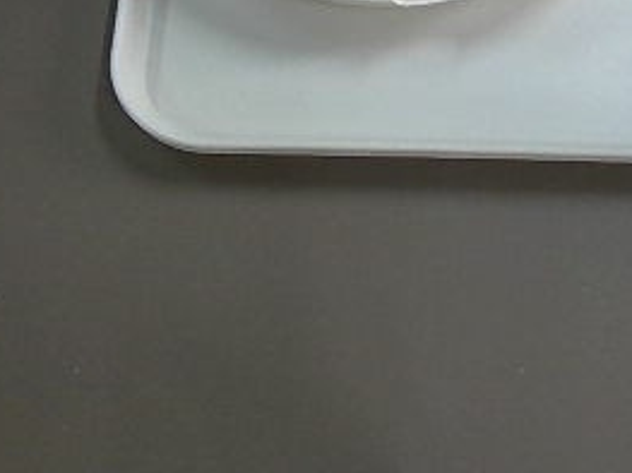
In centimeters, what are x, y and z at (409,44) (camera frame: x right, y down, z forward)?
(3.4, -7.0, 40.2)

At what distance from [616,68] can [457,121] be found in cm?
6.4

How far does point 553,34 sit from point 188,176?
0.467 feet

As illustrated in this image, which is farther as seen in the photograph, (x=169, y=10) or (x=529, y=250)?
(x=169, y=10)

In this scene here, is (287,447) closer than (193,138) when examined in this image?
Yes

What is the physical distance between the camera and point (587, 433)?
35.5 centimetres

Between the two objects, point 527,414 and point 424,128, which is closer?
point 527,414

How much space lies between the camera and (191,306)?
37.1cm

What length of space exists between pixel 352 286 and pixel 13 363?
10.8 centimetres

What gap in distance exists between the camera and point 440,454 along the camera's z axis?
0.354m

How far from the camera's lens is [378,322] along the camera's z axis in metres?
0.368

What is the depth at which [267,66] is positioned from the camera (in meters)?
0.398

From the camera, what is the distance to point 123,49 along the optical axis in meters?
0.393

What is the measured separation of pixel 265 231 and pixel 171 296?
37 millimetres

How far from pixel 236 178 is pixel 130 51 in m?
0.060

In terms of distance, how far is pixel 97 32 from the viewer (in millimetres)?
405

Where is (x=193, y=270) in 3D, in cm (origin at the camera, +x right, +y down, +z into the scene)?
(-4.0, 1.1, 37.5)

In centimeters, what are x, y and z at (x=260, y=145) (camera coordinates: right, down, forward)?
(-1.9, -3.1, 38.0)

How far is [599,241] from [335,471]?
0.116m

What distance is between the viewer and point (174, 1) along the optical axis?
408mm

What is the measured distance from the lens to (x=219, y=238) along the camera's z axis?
378 millimetres
